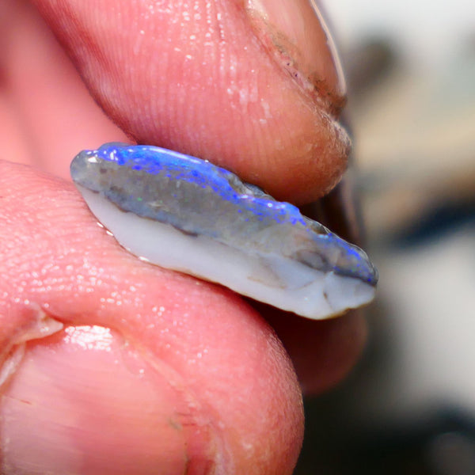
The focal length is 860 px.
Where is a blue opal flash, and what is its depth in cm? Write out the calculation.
Pixel: (218, 222)
Edge pixels: (73, 161), (372, 289)
Size in pixels = √((372 − 73)² + (289 − 161)²) = 325 px
Real size ≈ 2.3 cm
Distance from the camera = focal length × real size ÷ size in pixels = 860 × 2.3 ÷ 325 = 6.1 cm
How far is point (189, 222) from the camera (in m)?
0.060
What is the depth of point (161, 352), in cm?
6.3
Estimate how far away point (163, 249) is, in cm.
6.2
